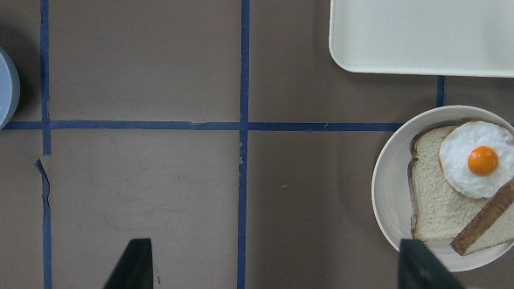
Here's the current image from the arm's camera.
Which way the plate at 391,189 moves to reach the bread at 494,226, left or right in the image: right.
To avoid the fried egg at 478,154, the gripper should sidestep left.
